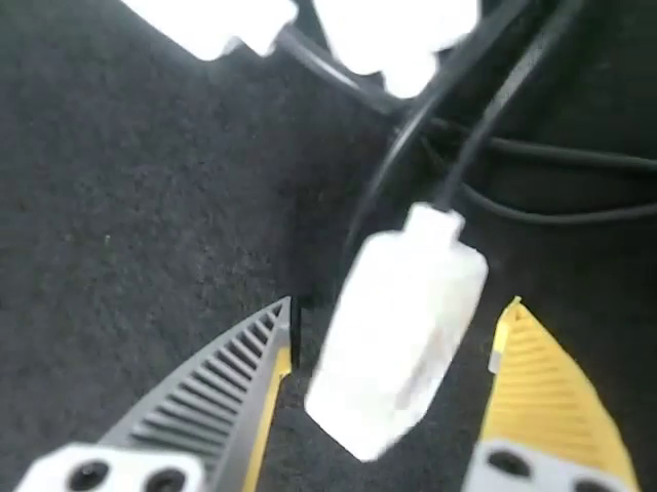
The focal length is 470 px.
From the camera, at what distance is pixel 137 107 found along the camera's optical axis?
112 millimetres

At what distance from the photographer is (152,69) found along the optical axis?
110 mm

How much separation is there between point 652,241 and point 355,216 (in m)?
0.073

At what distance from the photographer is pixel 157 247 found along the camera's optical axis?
0.123 meters

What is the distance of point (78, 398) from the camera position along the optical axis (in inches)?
5.51

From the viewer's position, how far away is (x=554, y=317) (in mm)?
122

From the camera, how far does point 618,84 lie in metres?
0.104

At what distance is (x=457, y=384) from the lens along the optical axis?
0.130 metres

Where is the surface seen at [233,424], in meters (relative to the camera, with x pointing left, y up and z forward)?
(0.015, -0.033, 0.085)

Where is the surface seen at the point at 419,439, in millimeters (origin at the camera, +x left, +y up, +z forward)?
(-30, -58, 137)

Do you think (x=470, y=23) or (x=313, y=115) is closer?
(x=470, y=23)

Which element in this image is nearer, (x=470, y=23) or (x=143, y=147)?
(x=470, y=23)

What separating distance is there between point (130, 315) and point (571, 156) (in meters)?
0.120

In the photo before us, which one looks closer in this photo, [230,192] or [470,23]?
[470,23]

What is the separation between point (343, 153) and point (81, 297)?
0.082m

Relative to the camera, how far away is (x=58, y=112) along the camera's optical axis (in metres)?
0.114
